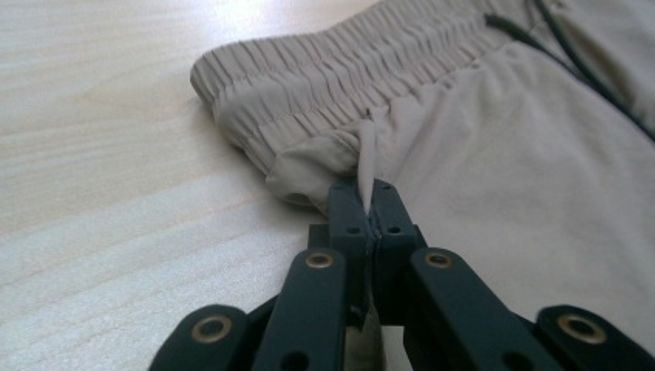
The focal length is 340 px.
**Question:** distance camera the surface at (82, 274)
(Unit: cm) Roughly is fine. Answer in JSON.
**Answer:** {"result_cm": 9}

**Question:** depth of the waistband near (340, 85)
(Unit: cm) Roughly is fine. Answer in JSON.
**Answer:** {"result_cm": 13}

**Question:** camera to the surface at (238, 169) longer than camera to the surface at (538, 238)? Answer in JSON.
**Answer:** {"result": false}

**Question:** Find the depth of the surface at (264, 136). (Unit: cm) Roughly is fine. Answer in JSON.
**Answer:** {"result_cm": 10}

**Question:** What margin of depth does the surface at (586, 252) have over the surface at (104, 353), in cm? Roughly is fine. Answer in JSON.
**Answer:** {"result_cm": 4}

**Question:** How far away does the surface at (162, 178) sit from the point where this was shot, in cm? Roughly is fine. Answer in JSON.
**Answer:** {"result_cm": 11}

